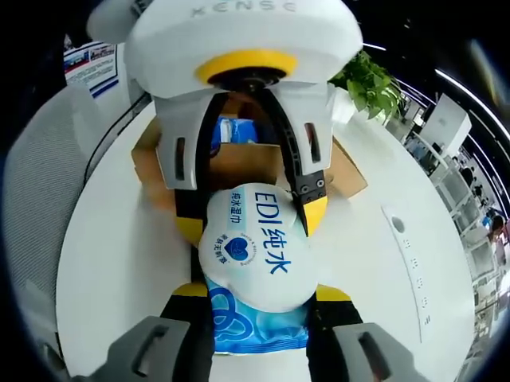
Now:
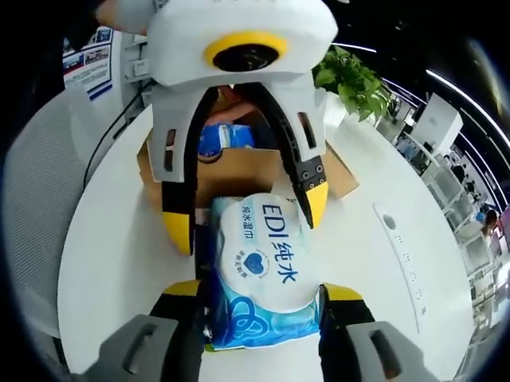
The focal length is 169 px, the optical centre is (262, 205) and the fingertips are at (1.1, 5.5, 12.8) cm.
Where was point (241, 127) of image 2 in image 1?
[244, 121]
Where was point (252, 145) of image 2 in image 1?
[254, 140]
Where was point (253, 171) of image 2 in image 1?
[254, 166]
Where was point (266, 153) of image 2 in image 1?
[269, 149]
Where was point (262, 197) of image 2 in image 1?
[256, 186]
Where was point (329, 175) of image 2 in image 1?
[336, 174]
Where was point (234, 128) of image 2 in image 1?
[237, 122]
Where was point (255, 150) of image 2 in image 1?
[257, 145]
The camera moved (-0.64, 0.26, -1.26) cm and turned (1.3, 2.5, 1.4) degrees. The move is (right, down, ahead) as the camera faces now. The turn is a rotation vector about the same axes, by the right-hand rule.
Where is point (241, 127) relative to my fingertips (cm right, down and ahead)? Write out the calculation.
Same point in image 1: (244, 121)
Lens distortion: small
With the camera's turn undone = (244, 121) rotated by (-1.3, -2.5, -1.4) degrees = (235, 126)
Shift in x = 235 - 241 = -6 px, too small to triangulate
Estimated depth ≈ 25.3 cm
Right of the camera ≈ -3.5 cm
Down from the camera ≈ -12.8 cm
Offset = (right, down, depth) - fingertips = (-3.5, -12.8, 25.3) - (1.1, 5.5, 12.8) = (-4.6, -18.3, 12.5) cm
Would closing now pinch that exact spot? no
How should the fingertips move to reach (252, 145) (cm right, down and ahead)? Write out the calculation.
Same point in image 1: (254, 140)
Lens distortion: small
With the camera's turn undone = (254, 140) rotated by (-1.3, -2.5, -1.4) degrees = (245, 144)
Shift in x = 245 - 252 = -7 px, too small to triangulate
Estimated depth ≈ 22.7 cm
Right of the camera ≈ -1.4 cm
Down from the camera ≈ -8.6 cm
Offset = (right, down, depth) - fingertips = (-1.4, -8.6, 22.7) - (1.1, 5.5, 12.8) = (-2.5, -14.1, 9.9) cm
Would closing now pinch that exact spot? no
